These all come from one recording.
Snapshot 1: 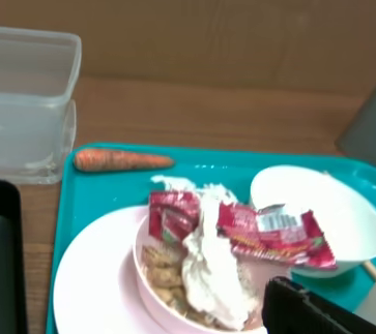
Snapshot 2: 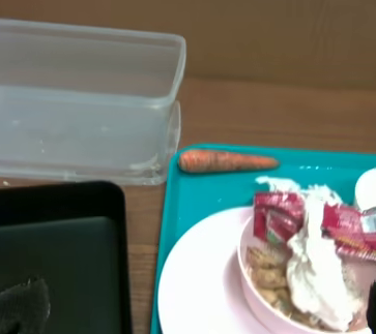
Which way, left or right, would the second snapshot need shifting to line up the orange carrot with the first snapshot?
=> left
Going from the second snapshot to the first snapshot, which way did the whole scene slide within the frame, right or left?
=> left
